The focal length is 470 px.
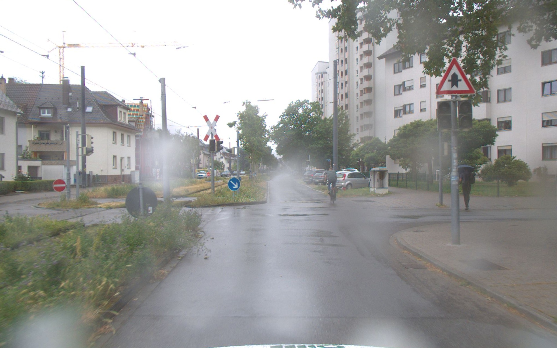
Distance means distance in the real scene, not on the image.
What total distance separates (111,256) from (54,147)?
169 ft

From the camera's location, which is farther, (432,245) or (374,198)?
(374,198)

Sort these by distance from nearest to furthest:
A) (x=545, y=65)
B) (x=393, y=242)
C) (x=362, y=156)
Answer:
1. (x=393, y=242)
2. (x=545, y=65)
3. (x=362, y=156)

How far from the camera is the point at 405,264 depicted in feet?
26.7

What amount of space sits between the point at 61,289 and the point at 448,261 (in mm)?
6007

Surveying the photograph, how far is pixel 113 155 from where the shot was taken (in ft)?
180

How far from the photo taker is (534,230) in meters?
11.5

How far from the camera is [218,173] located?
22.2m

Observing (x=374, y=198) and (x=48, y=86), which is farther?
(x=48, y=86)

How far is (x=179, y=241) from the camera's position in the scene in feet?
29.6

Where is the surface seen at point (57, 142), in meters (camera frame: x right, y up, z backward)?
(-24.94, 3.06, -51.84)

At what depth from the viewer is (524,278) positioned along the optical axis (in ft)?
21.7

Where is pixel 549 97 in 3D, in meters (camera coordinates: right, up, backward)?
(24.55, 6.51, -43.20)

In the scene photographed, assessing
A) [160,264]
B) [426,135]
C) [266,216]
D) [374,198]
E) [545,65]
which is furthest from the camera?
[545,65]

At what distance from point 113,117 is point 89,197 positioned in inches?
1417

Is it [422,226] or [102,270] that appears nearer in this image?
[102,270]

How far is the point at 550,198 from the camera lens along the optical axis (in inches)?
909

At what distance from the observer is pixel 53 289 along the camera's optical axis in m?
4.67

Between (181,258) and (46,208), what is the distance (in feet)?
53.8

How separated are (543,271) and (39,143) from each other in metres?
54.4

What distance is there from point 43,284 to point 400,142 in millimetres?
35376

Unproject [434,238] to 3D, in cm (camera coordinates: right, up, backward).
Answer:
(336, -142, -1038)

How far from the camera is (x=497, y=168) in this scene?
113ft
